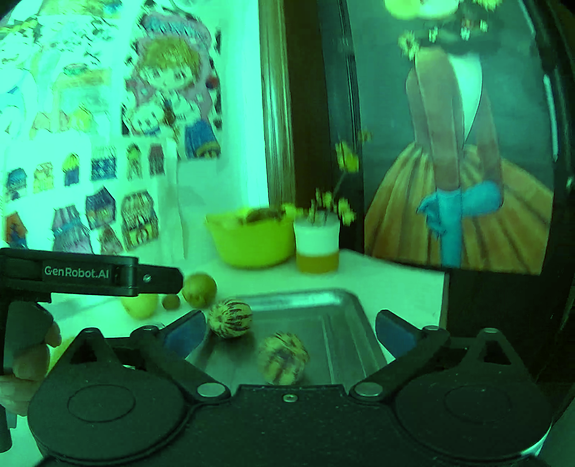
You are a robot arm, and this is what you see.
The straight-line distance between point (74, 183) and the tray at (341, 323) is 0.44m.
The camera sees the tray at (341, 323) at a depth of 0.32m.
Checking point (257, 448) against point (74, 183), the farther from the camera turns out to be point (74, 183).
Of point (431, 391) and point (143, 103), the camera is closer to point (431, 391).
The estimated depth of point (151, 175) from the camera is 0.44m.
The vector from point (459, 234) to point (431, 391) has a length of 0.72m.
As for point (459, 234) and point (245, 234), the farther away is point (459, 234).
